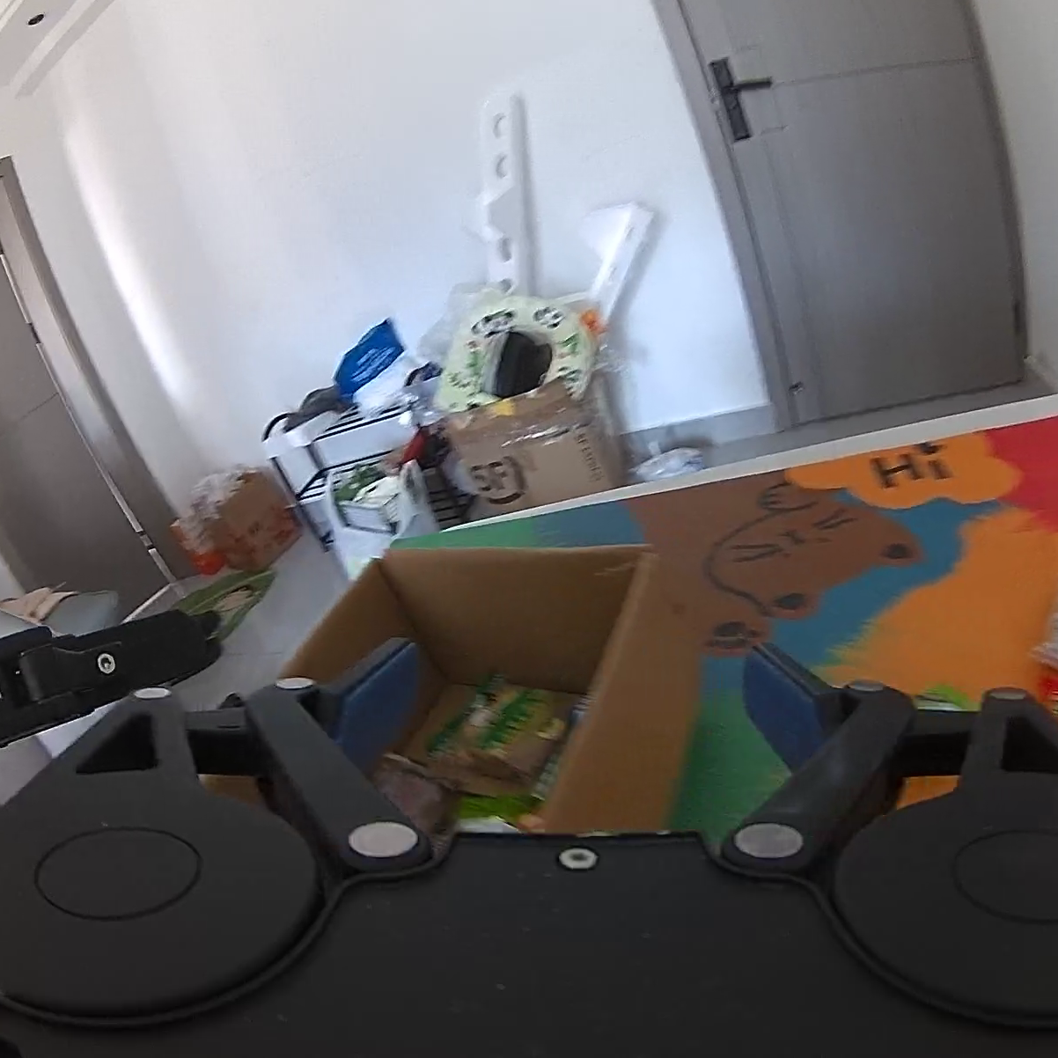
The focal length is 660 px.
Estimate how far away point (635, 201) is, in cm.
164.8
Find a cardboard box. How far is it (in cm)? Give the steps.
Location: (537, 448)
Opposite edges: (463, 466), (610, 427)
Size in pixels = √((610 - 463)² + (466 - 427)²) = 152 px
Actual size ≈ 42.1 cm
Depth = focal length · actual size / size in pixels = 660 · 42.1 / 152 = 182.8 cm
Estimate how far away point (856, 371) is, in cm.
179.6
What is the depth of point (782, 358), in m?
1.823
